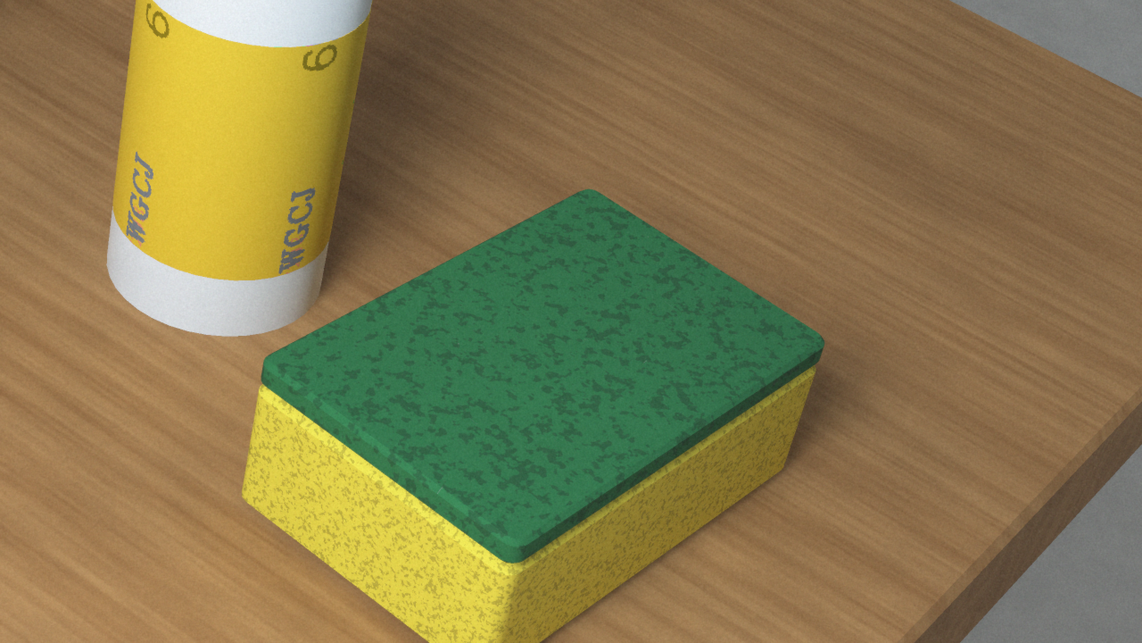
The z-distance from the camera to the sponge at <527, 422> is 0.47m.
The camera depth at the spot at pixel <692, 531> is 0.51m.
Between the spot at pixel <692, 531> and the sponge at <527, 422>, the distance is 0.06m.
The distance separating the spot at pixel <289, 141> and the spot at pixel <777, 296> is roughly 0.14m.
Measured point to point, the spot at pixel <386, 505> and the spot at pixel <394, 318> are 0.04m apart.
The distance between the lens and the spot at pixel <777, 296> is 0.59m.
The estimated depth of the spot at pixel <386, 505> from the camera is 0.46m.
From the viewpoint of this photo, the spot at pixel <315, 618> is 0.47m away.
